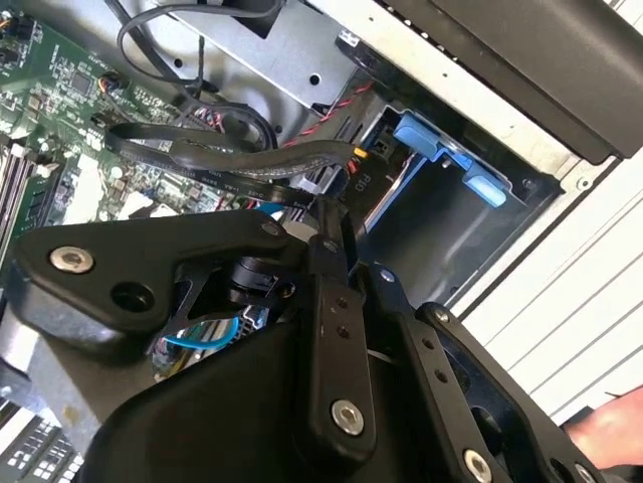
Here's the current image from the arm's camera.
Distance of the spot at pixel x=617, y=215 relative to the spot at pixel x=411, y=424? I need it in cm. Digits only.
31.5
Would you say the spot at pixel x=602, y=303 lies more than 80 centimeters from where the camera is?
no
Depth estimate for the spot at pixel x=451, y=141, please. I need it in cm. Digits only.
14.6
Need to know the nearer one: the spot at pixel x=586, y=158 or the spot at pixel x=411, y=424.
spot at pixel x=411, y=424
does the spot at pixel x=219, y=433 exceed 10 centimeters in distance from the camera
no
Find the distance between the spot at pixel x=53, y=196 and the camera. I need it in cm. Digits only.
31.1
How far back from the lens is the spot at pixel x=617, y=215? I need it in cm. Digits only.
30.5
